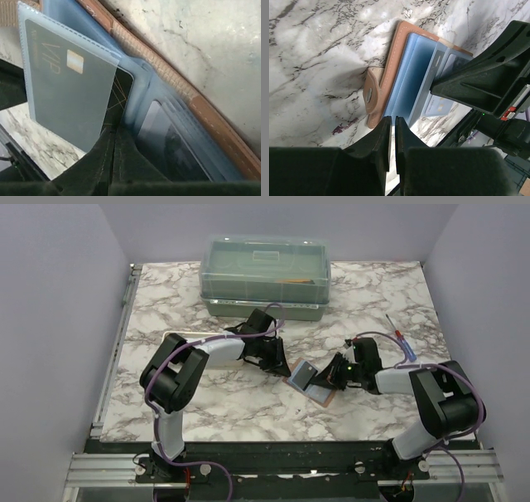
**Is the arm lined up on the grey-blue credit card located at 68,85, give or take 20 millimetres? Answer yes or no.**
no

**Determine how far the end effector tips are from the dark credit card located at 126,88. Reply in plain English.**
35 millimetres from the fingertips.

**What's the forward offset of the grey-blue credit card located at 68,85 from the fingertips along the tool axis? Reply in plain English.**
Approximately 15 millimetres.

